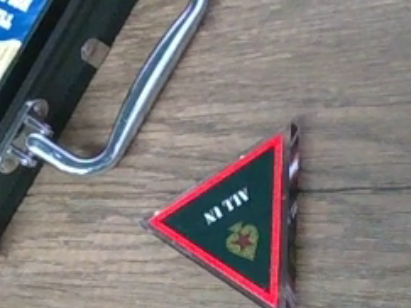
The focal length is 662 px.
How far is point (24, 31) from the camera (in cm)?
30.0
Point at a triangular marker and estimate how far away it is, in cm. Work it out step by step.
Location: (239, 217)
Endpoints: (216, 273), (296, 154)
Span in the image = √((296 − 216)² + (273 − 154)²) = 143 px
Actual span ≈ 5.1 cm
Depth = focal length × actual span / span in the image = 662 × 5.1 / 143 = 23.6 cm
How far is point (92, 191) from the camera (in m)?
0.286
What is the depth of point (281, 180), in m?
0.227
